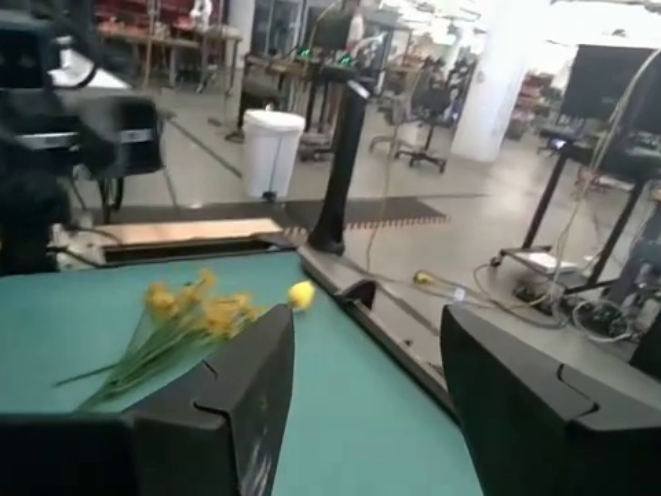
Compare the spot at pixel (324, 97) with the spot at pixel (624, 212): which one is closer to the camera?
The spot at pixel (624, 212)
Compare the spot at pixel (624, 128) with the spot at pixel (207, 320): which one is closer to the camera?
The spot at pixel (207, 320)
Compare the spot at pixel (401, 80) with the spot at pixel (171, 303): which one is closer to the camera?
The spot at pixel (171, 303)
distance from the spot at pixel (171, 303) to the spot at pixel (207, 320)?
0.06 metres
